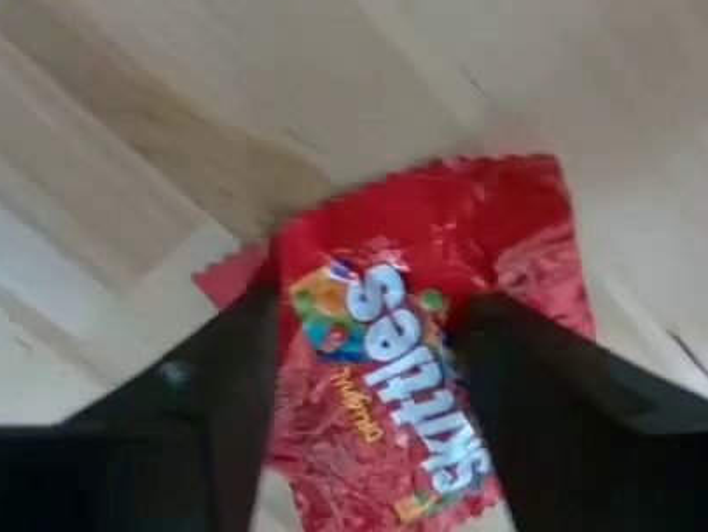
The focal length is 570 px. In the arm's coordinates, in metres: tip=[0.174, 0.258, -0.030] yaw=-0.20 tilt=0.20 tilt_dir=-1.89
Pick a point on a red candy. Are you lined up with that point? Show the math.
Red candy: at (427, 361)
Going straight down, the gripper lands at: (382, 311)
Error right in the image ≈ 0.008 m
Error up in the image ≈ -0.006 m
Image right, in the arm's axes = (cos(yaw), sin(yaw)) = (cos(-0.20), sin(-0.20)) = (0.980, -0.199)
Image up, in the arm's axes = (-sin(yaw), cos(yaw)) = (0.199, 0.980)
Move = error right · image right + error up · image up = 0.008 · (0.980, -0.199) + (-0.006) · (0.199, 0.980) = (0.007, -0.007) m
Target = tip + move = (0.174, 0.258) + (0.007, -0.007) = (0.181, 0.251) m
Length of the move = √(0.007² + (-0.007)²) = 0.010 m
Lined up (within 0.02 m)? 0.010 < 0.02, so yes
